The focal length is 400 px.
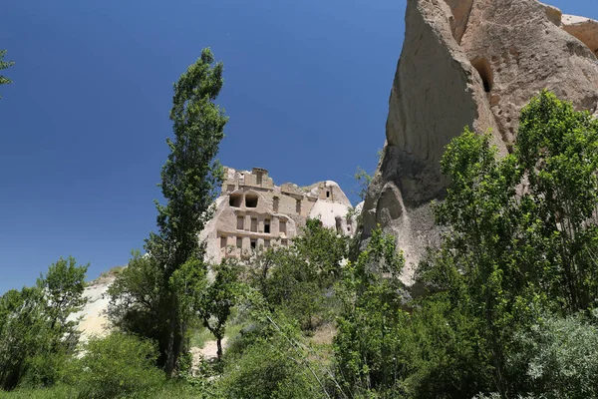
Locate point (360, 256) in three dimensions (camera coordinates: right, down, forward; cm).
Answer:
(97, 90, 632)

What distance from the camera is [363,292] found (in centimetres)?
652

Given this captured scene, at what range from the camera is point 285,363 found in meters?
8.23

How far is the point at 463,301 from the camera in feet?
22.9

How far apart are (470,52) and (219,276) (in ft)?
41.9

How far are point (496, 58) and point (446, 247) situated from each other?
24.0 ft

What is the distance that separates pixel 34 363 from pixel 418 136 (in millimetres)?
16000

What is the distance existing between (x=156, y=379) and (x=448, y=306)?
8975 mm

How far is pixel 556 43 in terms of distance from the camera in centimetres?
1156

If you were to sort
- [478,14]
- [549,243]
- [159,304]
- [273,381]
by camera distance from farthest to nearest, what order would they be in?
[159,304] > [478,14] > [273,381] > [549,243]

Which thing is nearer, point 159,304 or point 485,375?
point 485,375

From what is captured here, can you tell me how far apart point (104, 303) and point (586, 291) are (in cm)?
2912

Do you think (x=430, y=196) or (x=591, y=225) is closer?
(x=591, y=225)

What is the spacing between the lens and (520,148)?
736 centimetres

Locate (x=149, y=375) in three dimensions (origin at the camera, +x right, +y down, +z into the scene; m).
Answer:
(-4.48, 5.25, 11.98)

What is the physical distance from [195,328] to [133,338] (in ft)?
13.9

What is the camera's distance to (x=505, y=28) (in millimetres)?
12680

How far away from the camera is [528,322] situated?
564 cm

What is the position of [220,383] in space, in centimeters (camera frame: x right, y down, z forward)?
(-165, 389, 848)

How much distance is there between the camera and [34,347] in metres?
15.3

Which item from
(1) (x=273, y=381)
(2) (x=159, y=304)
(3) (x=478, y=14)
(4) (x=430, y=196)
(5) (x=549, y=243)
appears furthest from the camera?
(2) (x=159, y=304)

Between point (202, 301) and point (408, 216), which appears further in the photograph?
point (202, 301)

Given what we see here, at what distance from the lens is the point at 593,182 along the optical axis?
20.8 ft
